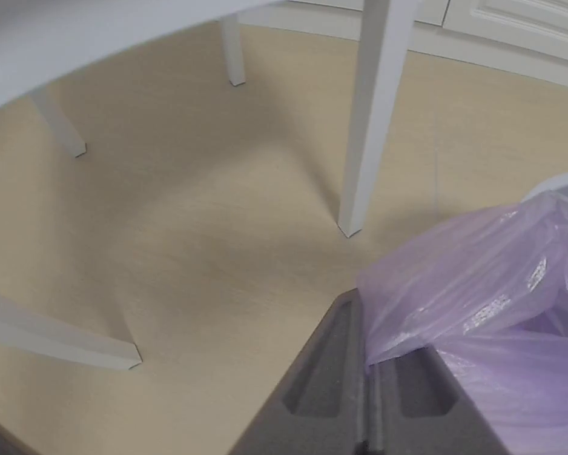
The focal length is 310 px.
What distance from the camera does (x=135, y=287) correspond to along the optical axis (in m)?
0.436

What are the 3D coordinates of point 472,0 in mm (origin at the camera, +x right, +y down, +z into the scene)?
(358, -436, 428)

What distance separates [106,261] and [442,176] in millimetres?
527

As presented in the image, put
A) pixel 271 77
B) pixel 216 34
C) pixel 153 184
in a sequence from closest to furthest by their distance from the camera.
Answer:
pixel 153 184
pixel 271 77
pixel 216 34

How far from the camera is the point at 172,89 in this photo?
0.593 metres

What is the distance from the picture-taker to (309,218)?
0.454 meters

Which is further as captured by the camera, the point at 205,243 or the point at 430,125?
the point at 430,125

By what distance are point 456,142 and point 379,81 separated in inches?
15.08

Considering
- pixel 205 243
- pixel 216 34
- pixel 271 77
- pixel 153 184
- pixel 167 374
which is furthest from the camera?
pixel 216 34

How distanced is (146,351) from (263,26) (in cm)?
69.5

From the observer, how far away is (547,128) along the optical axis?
0.474 meters

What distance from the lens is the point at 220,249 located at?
1.471 feet

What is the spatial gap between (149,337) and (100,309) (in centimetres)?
8.5

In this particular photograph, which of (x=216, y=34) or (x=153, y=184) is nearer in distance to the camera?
(x=153, y=184)

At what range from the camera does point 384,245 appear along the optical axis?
426mm

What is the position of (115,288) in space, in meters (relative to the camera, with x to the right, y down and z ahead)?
(-0.232, 0.092, 0.436)

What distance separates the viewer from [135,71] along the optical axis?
629 mm

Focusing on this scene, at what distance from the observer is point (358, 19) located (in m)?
0.574

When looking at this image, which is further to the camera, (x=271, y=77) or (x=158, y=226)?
(x=271, y=77)

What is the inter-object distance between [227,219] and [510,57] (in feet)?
2.277

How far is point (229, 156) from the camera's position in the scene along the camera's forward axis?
0.511 meters

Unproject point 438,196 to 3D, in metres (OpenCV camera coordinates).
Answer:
(0.235, -0.040, 0.446)

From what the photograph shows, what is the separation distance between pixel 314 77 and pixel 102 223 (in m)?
0.463
